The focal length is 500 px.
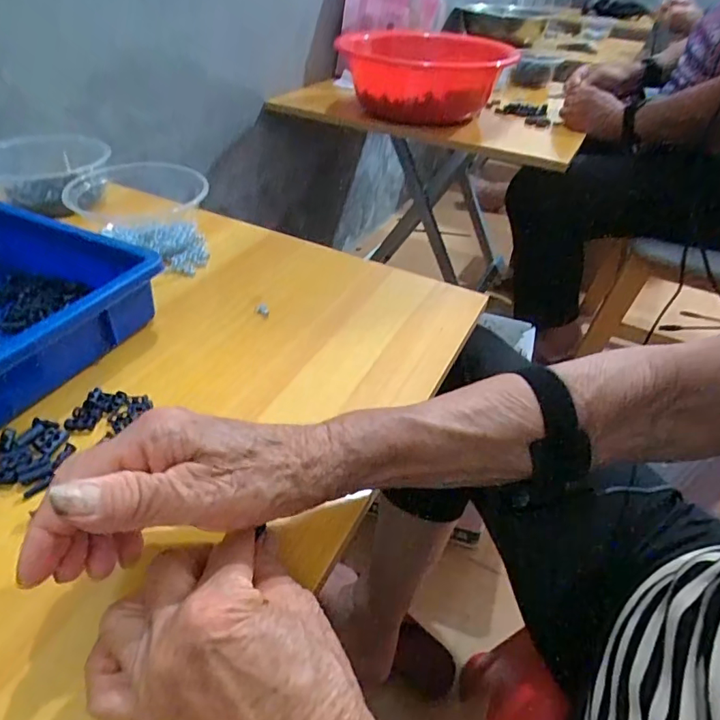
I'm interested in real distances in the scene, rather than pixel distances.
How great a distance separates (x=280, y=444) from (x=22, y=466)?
7.43 inches

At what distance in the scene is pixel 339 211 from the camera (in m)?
1.45

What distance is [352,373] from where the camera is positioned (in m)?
0.41

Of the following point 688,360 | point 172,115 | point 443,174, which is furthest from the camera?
point 443,174

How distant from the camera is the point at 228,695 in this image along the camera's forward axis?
184mm

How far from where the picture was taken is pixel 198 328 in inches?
17.15

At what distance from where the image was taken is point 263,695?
0.607ft

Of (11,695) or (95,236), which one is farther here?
(95,236)

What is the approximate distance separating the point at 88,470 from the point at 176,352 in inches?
8.23

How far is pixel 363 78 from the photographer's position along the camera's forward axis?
87.8 cm

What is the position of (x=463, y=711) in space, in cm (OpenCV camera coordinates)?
(13.8, 47.1, 66.0)

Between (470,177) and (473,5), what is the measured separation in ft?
1.64

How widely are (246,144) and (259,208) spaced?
28.2 centimetres

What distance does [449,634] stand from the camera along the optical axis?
28.66 inches

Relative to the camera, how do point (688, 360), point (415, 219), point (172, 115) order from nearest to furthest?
point (688, 360) < point (172, 115) < point (415, 219)

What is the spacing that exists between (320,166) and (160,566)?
113.0 centimetres

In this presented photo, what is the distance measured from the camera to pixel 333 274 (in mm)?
498

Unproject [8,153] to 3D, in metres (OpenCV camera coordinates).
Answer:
(-0.393, -0.231, 0.550)

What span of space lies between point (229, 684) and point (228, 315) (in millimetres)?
320

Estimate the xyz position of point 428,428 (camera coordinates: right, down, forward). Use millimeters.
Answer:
(36, 36, 263)

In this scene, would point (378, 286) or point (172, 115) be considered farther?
point (172, 115)

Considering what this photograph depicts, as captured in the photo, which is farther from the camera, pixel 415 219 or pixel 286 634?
pixel 415 219

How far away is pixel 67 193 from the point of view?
1.546 ft
